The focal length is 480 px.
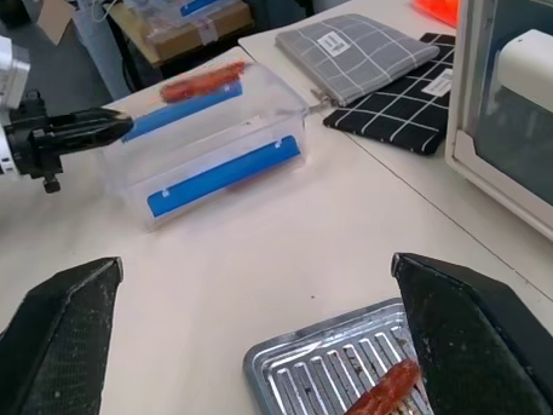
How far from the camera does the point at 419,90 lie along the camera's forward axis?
0.542 meters

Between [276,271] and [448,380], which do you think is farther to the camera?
[276,271]

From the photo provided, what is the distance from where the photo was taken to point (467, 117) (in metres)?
0.394

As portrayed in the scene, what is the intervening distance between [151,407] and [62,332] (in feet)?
0.991

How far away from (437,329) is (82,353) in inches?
2.39

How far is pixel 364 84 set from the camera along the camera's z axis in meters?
0.558

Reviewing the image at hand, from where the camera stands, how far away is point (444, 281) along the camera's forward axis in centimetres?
8.4

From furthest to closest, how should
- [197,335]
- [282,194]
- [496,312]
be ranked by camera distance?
[282,194] > [197,335] > [496,312]

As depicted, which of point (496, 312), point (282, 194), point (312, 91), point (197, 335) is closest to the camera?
point (496, 312)

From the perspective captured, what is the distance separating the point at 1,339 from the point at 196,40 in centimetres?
126.8

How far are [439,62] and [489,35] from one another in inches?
9.45

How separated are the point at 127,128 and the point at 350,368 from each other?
0.291 m

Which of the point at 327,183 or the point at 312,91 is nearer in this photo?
the point at 327,183

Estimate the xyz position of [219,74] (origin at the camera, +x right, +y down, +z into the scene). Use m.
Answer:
(-0.065, -0.148, 0.537)

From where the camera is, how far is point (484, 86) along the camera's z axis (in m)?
0.370

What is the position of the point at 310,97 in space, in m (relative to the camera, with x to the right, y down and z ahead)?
(0.039, -0.132, 0.585)

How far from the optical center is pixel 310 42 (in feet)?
2.129

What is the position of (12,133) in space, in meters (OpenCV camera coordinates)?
(-0.221, -0.062, 0.385)

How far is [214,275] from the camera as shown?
1.372 ft

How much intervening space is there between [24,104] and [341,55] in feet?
1.233

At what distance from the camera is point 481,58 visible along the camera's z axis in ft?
1.182

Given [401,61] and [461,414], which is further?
[401,61]

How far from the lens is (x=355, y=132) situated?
51.3cm
